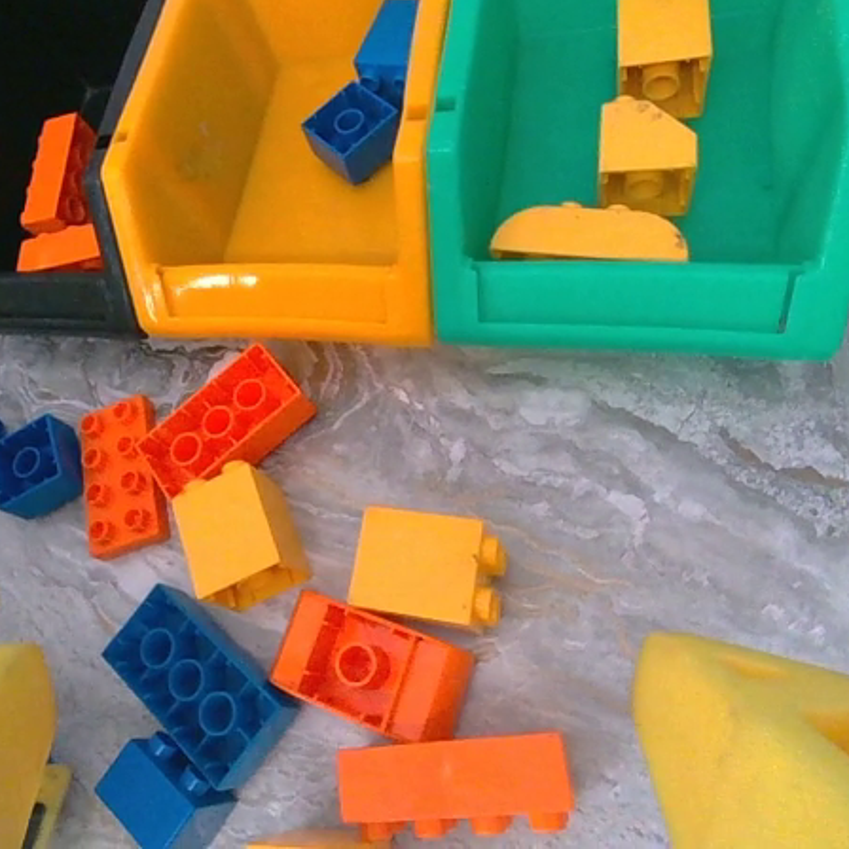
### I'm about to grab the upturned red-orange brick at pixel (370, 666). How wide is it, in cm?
about 3.3 cm

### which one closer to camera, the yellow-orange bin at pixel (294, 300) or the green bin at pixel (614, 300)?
the green bin

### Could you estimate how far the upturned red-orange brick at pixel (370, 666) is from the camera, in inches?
about 9.4 in

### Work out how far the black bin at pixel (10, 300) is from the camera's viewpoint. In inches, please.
about 12.7 in

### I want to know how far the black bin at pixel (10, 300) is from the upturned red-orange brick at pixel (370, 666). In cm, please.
about 21.7 cm

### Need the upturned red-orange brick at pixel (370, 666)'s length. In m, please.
about 0.060 m

